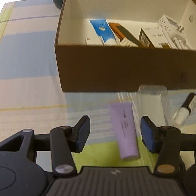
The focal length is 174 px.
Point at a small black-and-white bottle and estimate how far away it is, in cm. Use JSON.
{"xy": [186, 110], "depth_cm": 30.7}
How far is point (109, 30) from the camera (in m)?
0.433
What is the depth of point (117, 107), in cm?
31.1
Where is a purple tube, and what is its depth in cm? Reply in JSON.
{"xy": [125, 134], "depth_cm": 26.4}
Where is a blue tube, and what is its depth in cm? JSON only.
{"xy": [103, 32], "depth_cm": 42.1}
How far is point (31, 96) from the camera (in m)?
0.298
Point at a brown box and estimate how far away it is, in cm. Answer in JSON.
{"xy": [134, 71], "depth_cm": 28.7}
